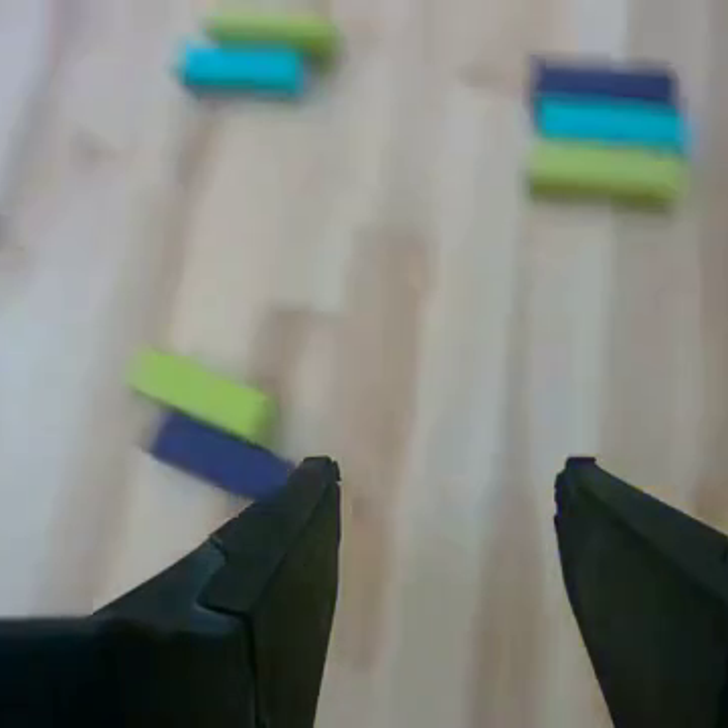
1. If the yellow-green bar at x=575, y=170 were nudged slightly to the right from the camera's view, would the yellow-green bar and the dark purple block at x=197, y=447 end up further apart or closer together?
further apart
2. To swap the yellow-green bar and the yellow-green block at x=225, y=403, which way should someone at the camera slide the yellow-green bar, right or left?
left
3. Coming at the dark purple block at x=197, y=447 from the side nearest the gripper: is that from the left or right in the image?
right
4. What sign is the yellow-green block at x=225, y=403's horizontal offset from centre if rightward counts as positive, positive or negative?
negative
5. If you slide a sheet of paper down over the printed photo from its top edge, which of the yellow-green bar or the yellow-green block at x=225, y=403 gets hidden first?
the yellow-green bar
